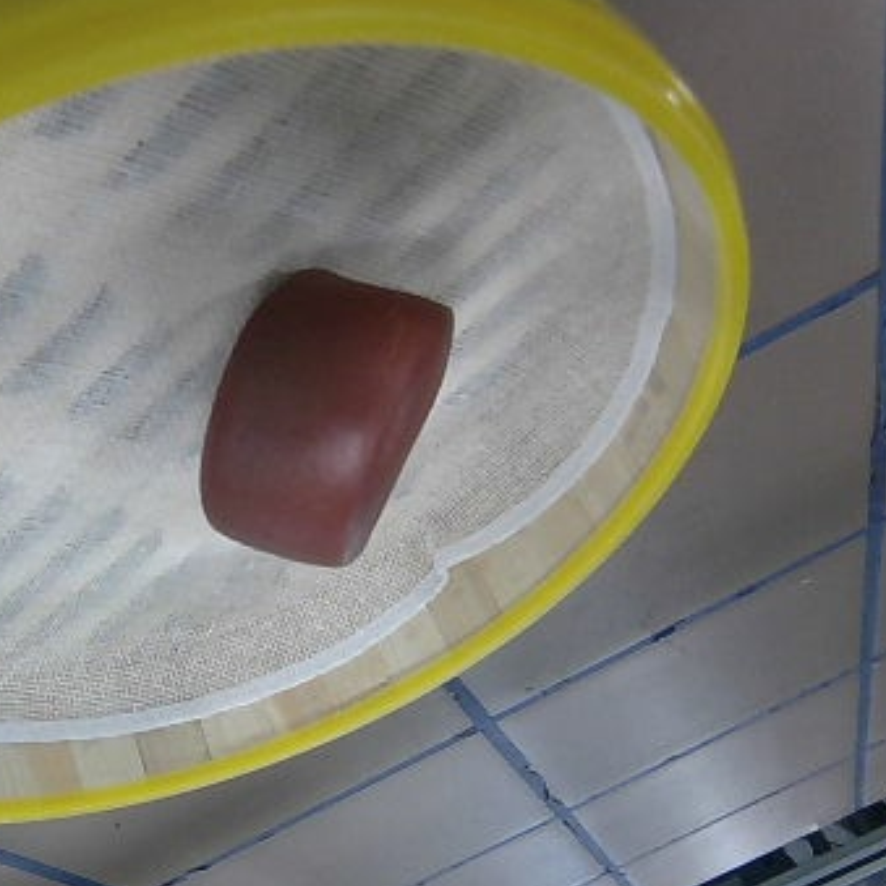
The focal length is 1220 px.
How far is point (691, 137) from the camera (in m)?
0.196
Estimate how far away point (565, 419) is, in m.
0.286
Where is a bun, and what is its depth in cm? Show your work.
Location: (325, 414)
Edge pixels: (220, 380), (411, 450)
Size in the image = √((411 − 220)² + (450 − 380)²) = 203 px
True size ≈ 4.2 cm
Depth = focal length × true size ÷ size in the image = 1220 × 4.2 ÷ 203 = 25.2 cm
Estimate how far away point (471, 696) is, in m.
0.697
